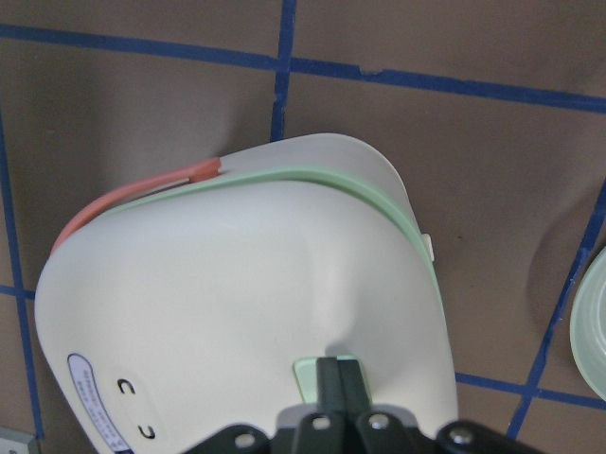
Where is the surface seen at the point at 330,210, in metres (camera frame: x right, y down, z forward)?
(0.009, -0.005, 0.169)

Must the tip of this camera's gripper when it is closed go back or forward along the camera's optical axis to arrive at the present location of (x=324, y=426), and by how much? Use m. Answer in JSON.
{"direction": "back", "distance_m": 0.049}

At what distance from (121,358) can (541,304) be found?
0.310m

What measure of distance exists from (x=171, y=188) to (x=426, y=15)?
0.677ft

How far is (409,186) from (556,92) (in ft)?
0.379

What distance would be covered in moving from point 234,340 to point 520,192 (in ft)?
0.799

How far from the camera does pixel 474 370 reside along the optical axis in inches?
14.93

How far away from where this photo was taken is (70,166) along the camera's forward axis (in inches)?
14.61

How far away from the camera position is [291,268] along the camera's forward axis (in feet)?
0.547

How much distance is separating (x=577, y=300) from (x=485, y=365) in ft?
0.325

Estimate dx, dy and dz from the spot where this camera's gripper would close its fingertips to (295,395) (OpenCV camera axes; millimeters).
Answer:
(-16, 12, 23)

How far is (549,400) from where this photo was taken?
37.8 cm

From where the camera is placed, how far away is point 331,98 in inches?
12.50

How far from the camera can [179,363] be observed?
7.47 inches

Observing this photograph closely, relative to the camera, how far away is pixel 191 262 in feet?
0.570

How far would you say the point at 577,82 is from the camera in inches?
11.42

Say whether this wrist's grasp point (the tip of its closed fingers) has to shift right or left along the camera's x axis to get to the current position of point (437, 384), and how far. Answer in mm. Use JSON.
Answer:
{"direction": "right", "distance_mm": 44}

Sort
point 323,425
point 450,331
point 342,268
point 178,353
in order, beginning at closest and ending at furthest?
point 323,425 → point 342,268 → point 178,353 → point 450,331

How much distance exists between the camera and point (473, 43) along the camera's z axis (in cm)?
29.1

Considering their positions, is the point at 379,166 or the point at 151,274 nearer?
the point at 151,274

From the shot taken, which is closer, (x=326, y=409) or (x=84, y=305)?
(x=326, y=409)

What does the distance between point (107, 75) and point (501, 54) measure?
0.288 m

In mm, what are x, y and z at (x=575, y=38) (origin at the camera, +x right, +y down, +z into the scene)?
(172, -120, 281)

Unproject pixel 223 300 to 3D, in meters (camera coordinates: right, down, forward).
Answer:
(-0.034, 0.031, 0.176)

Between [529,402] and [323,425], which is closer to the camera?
[323,425]

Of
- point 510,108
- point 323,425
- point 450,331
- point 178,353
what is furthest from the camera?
point 450,331

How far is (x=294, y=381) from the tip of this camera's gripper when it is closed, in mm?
27
